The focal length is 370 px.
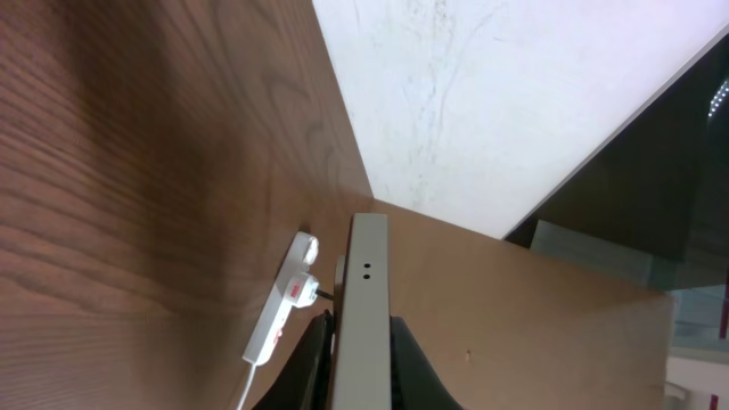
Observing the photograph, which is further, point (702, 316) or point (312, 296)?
point (702, 316)

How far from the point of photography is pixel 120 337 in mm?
297

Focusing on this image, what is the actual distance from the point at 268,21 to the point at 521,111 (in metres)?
0.306

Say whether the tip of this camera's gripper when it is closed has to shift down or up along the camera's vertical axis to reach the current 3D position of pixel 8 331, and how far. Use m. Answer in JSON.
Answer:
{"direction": "down", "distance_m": 0.039}

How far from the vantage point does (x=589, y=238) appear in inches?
38.35

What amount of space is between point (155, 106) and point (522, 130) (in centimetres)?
42.1

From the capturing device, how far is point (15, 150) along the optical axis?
185 mm

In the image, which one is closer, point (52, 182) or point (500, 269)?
point (52, 182)

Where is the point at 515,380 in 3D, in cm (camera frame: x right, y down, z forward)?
(34.0, 40.4, 84.6)

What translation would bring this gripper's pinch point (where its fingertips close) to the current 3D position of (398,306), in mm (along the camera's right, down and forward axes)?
(78, 224, 845)

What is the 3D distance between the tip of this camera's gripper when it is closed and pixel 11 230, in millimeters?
215

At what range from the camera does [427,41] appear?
1.307 feet

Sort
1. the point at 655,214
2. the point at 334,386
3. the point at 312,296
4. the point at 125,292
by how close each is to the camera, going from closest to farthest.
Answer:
the point at 334,386 → the point at 125,292 → the point at 312,296 → the point at 655,214

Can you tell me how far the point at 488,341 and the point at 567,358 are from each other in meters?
0.179

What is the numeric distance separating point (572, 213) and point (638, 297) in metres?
0.245

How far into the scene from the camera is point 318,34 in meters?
0.440

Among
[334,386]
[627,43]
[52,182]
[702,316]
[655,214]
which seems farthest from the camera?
[702,316]

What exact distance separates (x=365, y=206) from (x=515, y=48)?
2.205ft

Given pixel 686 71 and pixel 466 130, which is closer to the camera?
pixel 686 71

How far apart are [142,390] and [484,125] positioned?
498mm

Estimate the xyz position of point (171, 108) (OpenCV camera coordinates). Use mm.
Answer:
(-144, -71, 270)

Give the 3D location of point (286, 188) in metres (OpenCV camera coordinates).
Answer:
(-0.109, -0.023, 0.499)

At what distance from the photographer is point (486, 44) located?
37.1 cm

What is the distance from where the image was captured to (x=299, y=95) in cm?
44.4

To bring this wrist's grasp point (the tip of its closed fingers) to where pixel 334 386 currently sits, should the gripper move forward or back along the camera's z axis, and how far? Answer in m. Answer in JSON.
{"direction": "back", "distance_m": 0.028}

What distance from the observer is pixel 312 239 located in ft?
1.942

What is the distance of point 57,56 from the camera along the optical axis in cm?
18.9
